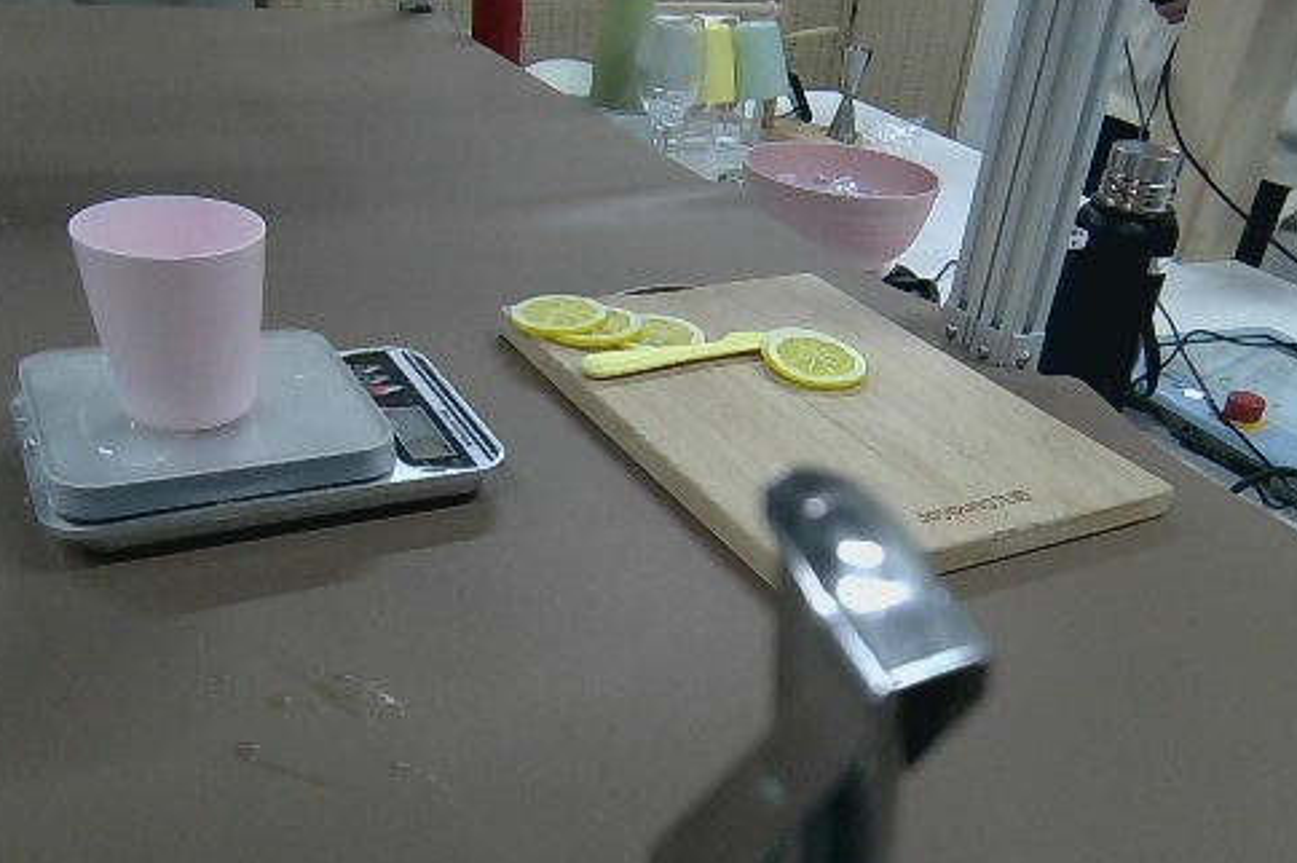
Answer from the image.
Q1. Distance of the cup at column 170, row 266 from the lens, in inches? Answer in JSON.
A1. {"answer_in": 19.1}

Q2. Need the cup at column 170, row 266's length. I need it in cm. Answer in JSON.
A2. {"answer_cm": 10.3}

